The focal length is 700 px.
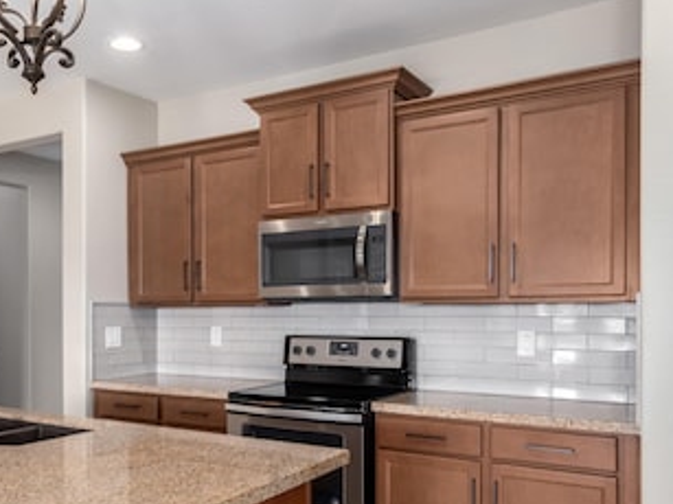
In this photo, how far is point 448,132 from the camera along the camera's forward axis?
334cm

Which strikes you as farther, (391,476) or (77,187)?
(77,187)

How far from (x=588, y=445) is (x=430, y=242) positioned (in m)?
1.11

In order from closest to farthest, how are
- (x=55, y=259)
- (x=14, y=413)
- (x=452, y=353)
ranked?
(x=14, y=413)
(x=452, y=353)
(x=55, y=259)

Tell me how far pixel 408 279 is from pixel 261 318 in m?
1.08

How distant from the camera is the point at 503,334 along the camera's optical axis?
3474 millimetres

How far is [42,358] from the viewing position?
18.5 feet

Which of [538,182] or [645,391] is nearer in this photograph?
[645,391]

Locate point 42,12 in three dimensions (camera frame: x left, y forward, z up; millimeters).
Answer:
(1348, 3174, 1093)

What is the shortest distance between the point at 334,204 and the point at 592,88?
1.18 m

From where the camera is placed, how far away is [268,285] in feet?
12.0

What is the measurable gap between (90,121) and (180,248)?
0.90 metres

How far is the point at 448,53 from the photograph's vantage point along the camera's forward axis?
3.72 meters

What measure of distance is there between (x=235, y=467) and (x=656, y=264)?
1.67 m

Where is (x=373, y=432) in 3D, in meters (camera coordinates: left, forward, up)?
(-0.15, 3.07, -0.79)

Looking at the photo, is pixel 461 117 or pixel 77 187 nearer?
pixel 461 117

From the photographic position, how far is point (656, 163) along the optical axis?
264 cm

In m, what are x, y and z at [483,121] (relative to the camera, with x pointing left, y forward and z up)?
(-0.61, 3.27, 0.55)

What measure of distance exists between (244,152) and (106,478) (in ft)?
8.50

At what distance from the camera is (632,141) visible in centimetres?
298

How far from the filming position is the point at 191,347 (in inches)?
170

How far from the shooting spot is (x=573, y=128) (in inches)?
122

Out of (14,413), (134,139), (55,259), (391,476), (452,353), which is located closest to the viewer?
(14,413)
